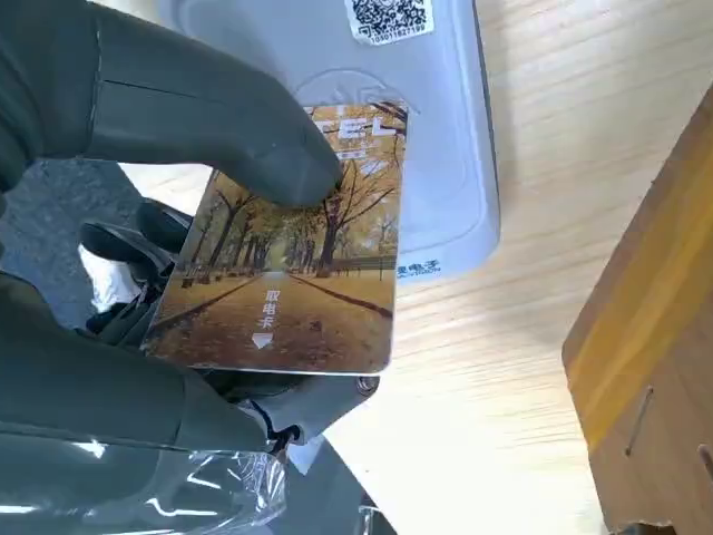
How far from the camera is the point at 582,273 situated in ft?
0.701

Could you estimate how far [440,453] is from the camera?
30.1 centimetres

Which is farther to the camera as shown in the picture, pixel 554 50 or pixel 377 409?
pixel 377 409

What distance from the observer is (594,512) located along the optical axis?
0.326m

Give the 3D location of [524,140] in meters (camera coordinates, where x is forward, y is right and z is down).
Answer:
(0.179, 0.061, -0.046)

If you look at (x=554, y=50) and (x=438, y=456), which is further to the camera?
(x=438, y=456)

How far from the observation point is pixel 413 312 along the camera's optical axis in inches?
9.19

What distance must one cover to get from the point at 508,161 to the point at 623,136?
0.040m

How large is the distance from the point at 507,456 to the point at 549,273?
0.462 ft

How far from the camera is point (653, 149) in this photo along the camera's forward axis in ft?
0.583

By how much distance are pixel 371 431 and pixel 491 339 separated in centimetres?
10.2

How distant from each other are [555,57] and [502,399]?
0.178 metres

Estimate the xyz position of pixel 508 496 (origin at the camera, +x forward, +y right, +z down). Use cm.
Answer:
(32.4, 10.1, 15.3)

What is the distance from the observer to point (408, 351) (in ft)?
0.820

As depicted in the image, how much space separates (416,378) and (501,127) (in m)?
0.141

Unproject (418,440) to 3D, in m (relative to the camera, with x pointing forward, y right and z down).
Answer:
(0.295, 0.037, 0.106)

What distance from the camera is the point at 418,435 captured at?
0.292 meters

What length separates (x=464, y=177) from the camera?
16.1 centimetres

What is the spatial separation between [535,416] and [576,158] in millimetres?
155

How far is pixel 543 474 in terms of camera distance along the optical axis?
30.6 centimetres

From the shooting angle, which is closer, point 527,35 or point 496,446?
point 527,35
